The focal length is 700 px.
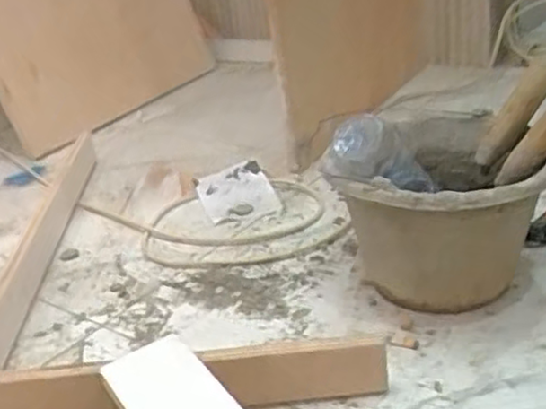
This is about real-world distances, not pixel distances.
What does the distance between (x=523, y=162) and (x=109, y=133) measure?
2.878 feet

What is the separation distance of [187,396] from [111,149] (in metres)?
0.82

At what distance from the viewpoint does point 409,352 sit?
2.234 feet

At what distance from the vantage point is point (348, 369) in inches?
23.94

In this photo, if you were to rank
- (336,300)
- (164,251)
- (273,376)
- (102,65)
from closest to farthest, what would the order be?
(273,376) → (336,300) → (164,251) → (102,65)

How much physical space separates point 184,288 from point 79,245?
207 mm

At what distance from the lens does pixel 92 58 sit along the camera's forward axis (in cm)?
150.5

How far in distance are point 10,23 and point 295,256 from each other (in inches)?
31.84

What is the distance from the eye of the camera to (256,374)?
61.9 cm

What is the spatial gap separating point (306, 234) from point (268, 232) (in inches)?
2.02

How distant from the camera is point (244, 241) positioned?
922 mm

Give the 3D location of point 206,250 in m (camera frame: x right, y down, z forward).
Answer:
(-0.085, 0.060, 0.909)

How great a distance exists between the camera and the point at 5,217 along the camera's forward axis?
3.516ft

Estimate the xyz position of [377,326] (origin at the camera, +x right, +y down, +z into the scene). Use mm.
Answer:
(108, 125, 719)

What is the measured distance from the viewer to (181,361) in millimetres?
579

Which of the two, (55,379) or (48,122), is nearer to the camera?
(55,379)

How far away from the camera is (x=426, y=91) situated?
1.38m

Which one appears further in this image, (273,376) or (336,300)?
(336,300)

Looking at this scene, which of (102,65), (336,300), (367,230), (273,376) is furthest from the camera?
(102,65)

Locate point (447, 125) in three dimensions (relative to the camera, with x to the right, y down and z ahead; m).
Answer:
(0.202, -0.092, 0.805)

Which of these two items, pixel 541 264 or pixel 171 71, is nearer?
pixel 541 264

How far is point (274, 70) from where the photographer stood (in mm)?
1550

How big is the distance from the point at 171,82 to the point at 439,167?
0.91 metres
